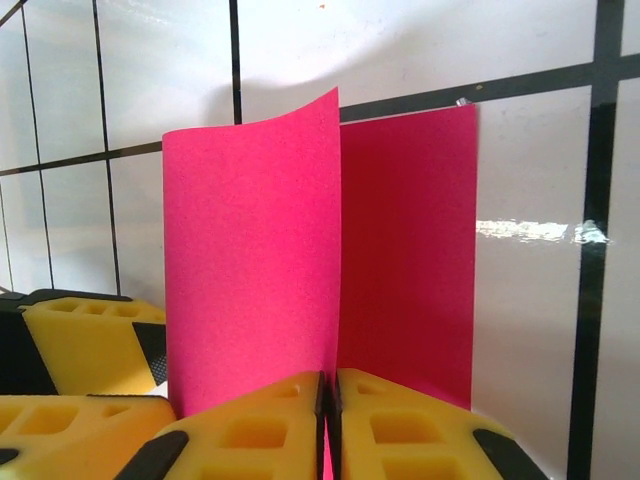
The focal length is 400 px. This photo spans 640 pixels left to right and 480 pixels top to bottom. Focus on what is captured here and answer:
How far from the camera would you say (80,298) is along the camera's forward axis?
16.4 centimetres

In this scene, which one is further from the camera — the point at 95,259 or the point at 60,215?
the point at 60,215

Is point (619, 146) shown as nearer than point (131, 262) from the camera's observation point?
Yes

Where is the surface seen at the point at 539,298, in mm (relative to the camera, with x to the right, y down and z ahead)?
(45, 11, 80)

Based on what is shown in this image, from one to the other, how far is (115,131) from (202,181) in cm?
10.0

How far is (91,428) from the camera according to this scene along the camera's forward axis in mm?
96

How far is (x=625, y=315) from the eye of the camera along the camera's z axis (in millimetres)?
72

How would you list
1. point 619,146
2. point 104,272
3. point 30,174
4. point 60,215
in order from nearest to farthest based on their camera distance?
point 619,146, point 104,272, point 60,215, point 30,174

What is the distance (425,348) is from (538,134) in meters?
0.05

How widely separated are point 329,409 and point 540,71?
8.2cm

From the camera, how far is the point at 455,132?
0.285ft

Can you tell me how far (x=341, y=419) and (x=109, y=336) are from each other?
120 mm

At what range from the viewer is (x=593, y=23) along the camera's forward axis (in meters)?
0.07

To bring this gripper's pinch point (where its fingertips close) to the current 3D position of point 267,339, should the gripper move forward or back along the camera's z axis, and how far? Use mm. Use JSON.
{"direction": "forward", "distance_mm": 19}

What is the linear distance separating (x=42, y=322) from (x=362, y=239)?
0.13 meters

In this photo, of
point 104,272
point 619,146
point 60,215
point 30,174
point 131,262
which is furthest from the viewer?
point 30,174

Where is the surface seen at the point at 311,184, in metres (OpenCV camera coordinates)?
(-0.002, -0.015, 0.101)

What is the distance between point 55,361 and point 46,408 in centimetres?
5.8

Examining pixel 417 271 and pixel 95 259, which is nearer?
pixel 417 271

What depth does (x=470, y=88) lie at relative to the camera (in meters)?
0.08

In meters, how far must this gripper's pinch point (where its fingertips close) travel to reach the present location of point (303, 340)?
0.02

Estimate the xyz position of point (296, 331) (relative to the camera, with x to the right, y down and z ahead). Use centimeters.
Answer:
(-0.6, 2.4, 10.7)

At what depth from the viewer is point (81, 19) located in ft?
0.64

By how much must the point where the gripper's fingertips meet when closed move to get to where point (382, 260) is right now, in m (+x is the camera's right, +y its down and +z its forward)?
(0.014, -0.030, 0.009)

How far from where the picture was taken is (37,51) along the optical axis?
0.771 feet

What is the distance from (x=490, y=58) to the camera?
8.1 cm

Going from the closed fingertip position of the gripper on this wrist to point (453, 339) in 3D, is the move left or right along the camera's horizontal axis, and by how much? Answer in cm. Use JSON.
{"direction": "right", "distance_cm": 2.9}
